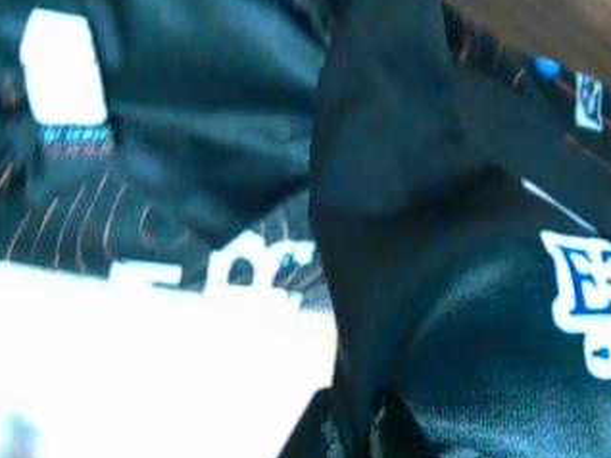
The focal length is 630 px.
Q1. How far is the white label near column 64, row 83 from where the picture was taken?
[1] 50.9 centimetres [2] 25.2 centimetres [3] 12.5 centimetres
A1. [2] 25.2 centimetres

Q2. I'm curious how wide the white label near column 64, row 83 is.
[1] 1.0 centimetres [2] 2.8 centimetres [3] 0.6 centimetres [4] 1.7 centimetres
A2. [2] 2.8 centimetres

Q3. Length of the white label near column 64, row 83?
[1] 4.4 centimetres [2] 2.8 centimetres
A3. [1] 4.4 centimetres

